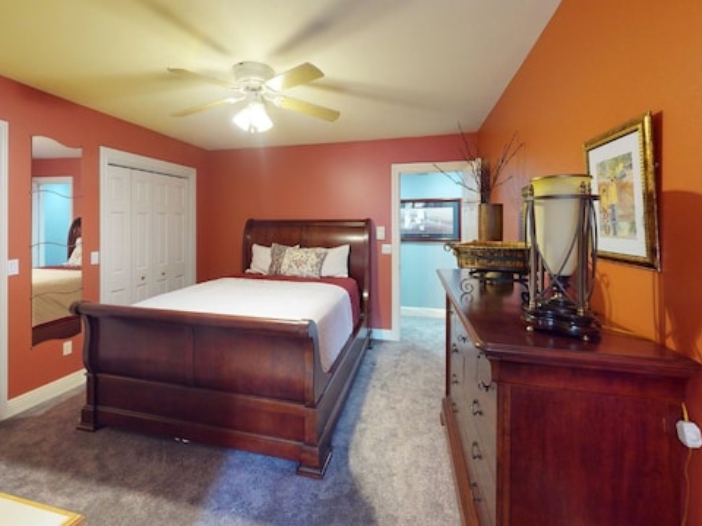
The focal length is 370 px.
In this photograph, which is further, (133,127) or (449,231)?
(449,231)

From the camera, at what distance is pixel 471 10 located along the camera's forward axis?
1922 millimetres

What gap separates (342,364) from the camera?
9.13 feet

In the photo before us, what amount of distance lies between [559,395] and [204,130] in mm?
4081

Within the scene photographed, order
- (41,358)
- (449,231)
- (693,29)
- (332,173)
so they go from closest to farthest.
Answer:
(693,29) → (41,358) → (332,173) → (449,231)

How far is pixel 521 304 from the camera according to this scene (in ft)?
4.85

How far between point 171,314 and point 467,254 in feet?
5.40

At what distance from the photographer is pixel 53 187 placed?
2871mm

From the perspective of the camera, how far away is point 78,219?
311cm

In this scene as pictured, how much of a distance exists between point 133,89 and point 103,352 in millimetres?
2001

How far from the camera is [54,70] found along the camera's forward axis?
2.41 metres

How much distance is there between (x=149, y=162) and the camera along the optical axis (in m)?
3.89

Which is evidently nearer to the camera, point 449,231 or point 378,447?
point 378,447

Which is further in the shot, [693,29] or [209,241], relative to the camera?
[209,241]

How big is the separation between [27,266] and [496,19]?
11.5 feet

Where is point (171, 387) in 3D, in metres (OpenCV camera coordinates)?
(-1.09, 0.76, 2.19)

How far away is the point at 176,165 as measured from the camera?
169 inches

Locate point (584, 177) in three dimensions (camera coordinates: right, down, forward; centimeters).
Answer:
(65, -24, 110)

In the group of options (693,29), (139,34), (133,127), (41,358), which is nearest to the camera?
(693,29)

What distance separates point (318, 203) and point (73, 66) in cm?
275

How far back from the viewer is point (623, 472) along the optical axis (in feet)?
3.31

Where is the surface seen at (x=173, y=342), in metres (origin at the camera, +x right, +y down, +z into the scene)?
(-1.09, 0.49, 2.19)

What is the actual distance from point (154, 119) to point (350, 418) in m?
3.31
